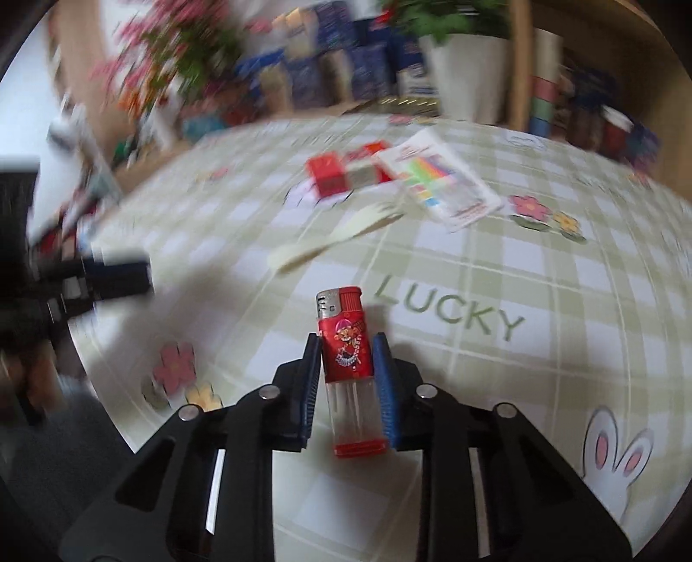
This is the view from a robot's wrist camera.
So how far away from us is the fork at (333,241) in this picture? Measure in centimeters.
20.4cm
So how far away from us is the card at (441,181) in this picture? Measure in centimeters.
20.3cm
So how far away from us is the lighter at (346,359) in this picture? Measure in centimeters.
11.9cm
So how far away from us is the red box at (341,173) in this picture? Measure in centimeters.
23.0cm
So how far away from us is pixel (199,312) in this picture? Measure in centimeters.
18.0cm
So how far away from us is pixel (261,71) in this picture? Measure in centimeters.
59.5cm
